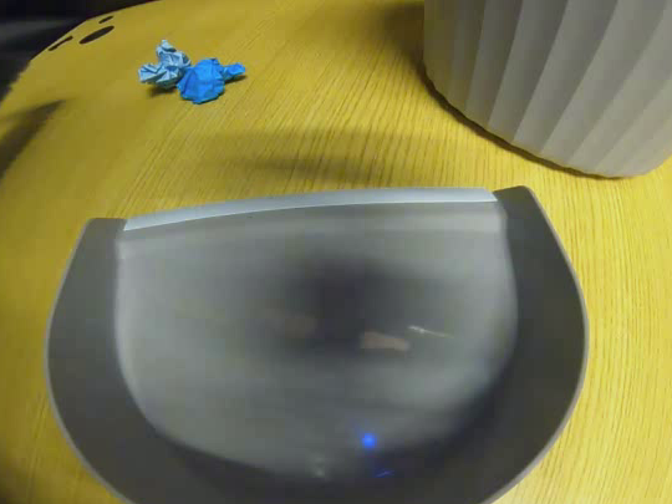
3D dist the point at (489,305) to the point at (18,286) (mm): 257
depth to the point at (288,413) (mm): 130
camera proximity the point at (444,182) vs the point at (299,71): point at (444,182)
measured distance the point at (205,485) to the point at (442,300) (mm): 116
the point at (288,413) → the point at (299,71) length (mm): 250
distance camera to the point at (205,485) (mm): 106
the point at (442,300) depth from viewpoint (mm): 148
